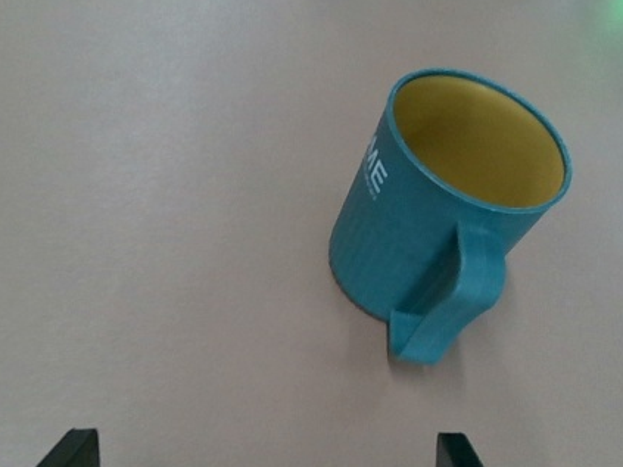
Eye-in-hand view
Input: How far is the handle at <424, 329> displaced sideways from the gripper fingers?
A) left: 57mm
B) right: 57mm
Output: B
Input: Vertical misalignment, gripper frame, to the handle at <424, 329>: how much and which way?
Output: Up: 16mm.
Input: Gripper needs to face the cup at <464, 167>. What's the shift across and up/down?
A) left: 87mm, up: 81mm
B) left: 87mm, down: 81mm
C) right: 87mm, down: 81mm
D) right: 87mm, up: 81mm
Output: D
